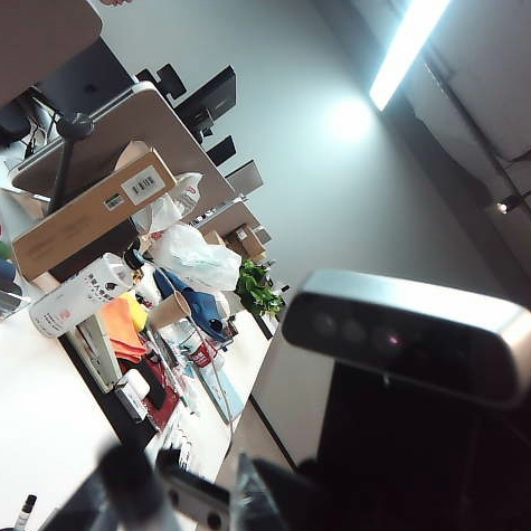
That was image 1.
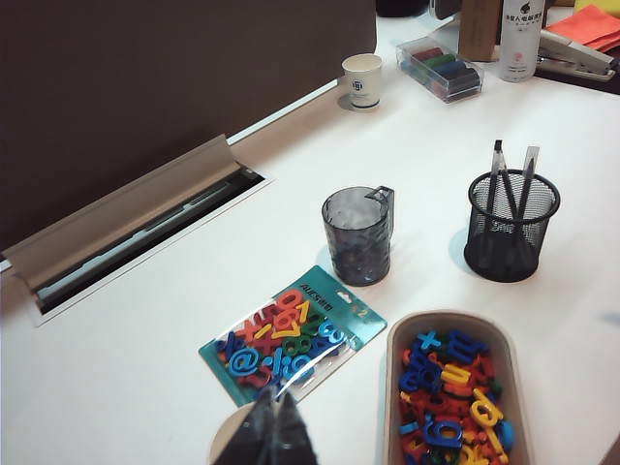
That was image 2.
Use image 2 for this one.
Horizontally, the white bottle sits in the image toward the right.
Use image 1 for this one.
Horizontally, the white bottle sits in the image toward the left.
